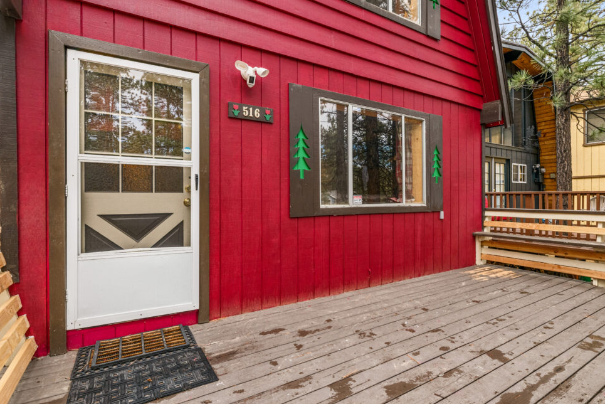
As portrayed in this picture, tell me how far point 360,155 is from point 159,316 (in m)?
2.32

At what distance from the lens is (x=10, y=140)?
1.76 m

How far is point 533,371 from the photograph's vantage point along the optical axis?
63.3 inches

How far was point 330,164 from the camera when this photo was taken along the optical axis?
9.66 ft

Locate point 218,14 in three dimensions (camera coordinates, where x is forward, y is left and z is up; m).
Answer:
(2.35, 0.66, 1.47)

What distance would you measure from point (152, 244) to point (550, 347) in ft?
9.03

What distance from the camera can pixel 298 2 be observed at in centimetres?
271

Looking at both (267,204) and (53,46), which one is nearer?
(53,46)

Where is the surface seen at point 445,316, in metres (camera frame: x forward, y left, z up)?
(2.37, -1.16, -0.92)

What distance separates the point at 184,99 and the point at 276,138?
0.79 m

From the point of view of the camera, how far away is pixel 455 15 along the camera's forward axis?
3.94 m

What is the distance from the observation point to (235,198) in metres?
2.43

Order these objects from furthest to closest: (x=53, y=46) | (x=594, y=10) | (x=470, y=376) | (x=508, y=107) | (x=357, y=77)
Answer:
1. (x=594, y=10)
2. (x=508, y=107)
3. (x=357, y=77)
4. (x=53, y=46)
5. (x=470, y=376)

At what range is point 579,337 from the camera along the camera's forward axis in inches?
79.0

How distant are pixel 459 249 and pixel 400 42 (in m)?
2.76

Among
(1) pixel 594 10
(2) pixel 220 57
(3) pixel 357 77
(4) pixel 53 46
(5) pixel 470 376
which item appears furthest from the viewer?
(1) pixel 594 10

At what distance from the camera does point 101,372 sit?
164cm

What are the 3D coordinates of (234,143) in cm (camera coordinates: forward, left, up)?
(243, 55, 48)

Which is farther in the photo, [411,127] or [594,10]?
[594,10]

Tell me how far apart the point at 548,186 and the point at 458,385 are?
10239 millimetres

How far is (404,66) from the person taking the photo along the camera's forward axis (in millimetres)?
3420

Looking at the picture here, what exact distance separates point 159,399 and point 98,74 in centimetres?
201
